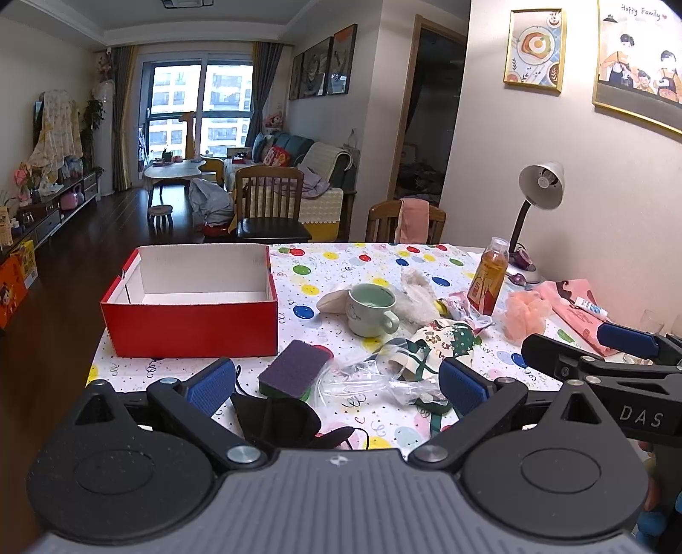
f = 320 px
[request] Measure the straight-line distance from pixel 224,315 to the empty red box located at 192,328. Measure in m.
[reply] Between pixel 224,315 and the empty red box located at 192,328, the distance is 0.055 meters.
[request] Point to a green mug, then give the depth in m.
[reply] 371,309, 0.529 meters
